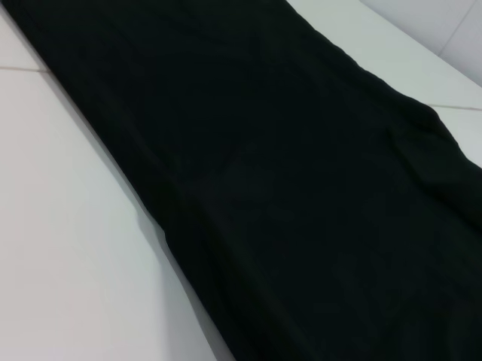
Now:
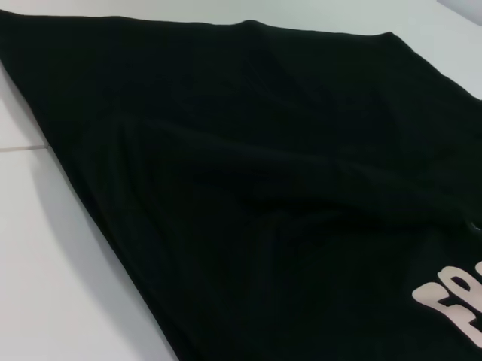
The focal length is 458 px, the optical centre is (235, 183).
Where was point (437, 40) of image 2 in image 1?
[386, 51]
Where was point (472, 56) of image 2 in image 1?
[414, 67]
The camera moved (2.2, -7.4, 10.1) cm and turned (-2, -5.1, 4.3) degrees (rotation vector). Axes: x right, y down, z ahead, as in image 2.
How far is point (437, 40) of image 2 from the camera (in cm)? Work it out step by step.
Same point in image 1: (386, 51)
Lens distortion: small
Corrected for the turn = (386, 51) rotated by (2, 5.1, -4.3) degrees = (423, 16)
Parallax in y = 16 − 40 = -24 px
Pixels from centre = 16 − 183 = -167 px
Depth = (focal length × move down − pixels from centre × move ahead) / parallax = (458 × (-7.4) − (-167) × 10.1) / (-24) = (-3389.2 − (-1686.7)) / (-24) = -1702.5 / (-24) = 70.9 cm
